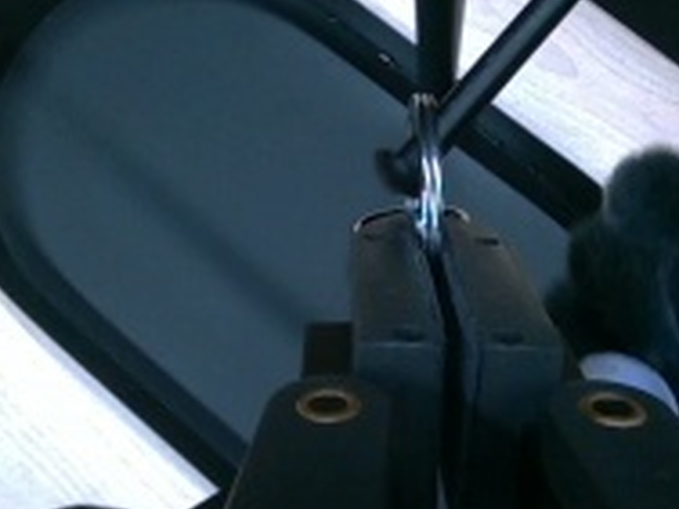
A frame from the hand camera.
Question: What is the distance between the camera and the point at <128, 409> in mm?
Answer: 289 mm

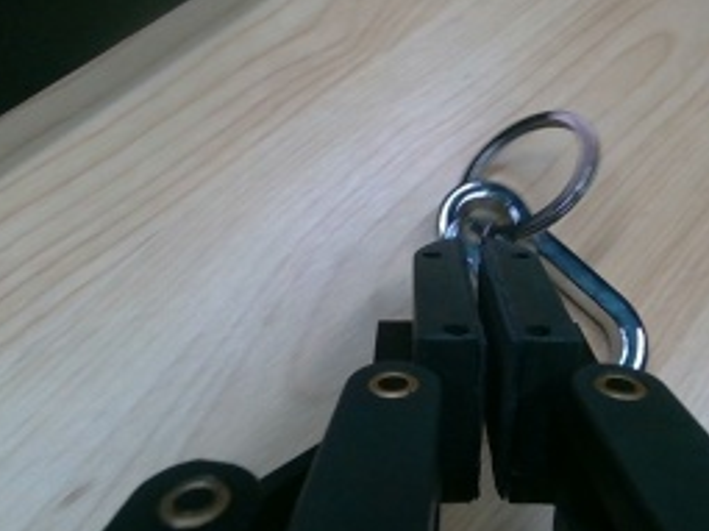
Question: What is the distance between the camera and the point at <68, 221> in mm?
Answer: 125 mm

